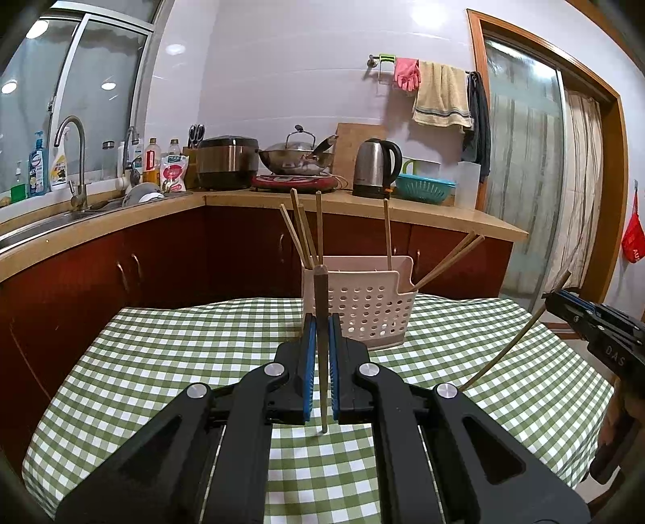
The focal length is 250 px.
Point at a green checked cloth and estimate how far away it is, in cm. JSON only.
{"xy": [303, 472], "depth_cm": 18.6}
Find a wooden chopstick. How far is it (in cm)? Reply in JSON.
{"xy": [480, 239], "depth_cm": 30.1}
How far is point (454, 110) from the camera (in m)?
0.892
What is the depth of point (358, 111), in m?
1.103
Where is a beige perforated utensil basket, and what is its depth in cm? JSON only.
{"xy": [366, 295], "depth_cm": 35.0}
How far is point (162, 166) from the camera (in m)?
0.910
